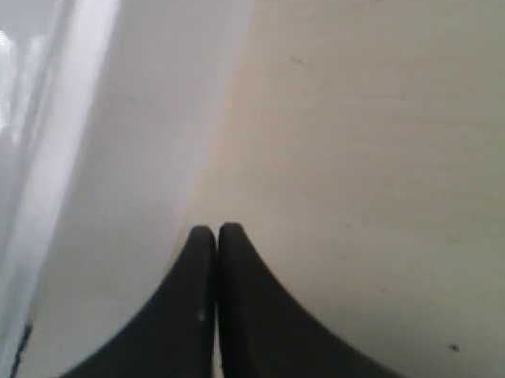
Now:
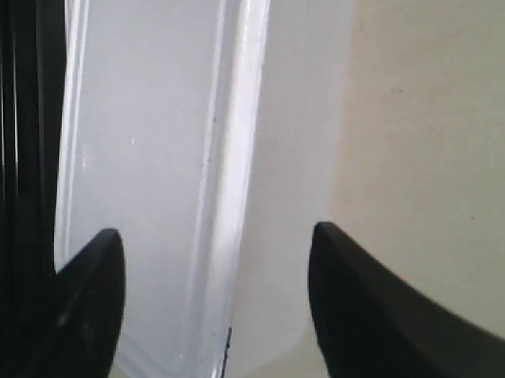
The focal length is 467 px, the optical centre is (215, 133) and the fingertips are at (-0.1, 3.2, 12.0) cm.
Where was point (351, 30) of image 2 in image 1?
out of view
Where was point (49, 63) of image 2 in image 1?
out of view
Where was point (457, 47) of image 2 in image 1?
[380, 18]
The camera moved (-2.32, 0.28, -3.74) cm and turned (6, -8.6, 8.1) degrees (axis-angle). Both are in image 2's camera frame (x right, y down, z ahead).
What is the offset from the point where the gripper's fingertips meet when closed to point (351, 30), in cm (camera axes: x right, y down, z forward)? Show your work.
Match in image 1: out of view, so can't triangulate
Estimated depth ≈ 19.4 cm
Right of the camera = (x - centre x) × depth / focal length = (351 - 215) × 19.4 / 467 = 5.6 cm
Down from the camera = (y - centre y) × depth / focal length = (30 - 133) × 19.4 / 467 = -4.3 cm
From the fingertips = (right, down, depth) - fingertips = (5.6, -4.3, 19.4) - (-0.1, 3.2, 12.0) = (5.7, -7.5, 7.4) cm
Would closing now pinch that exact spot? no
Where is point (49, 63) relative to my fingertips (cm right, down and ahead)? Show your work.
Match in image 1: out of view, so can't triangulate
Estimated depth ≈ 34.5 cm
Right of the camera ≈ -12.1 cm
Down from the camera ≈ -5.2 cm
From the fingertips = (right, down, depth) - fingertips = (-12.1, -5.2, 34.5) - (-0.1, 3.2, 12.0) = (-12.0, -8.4, 22.5) cm
Would closing now pinch that exact spot? no
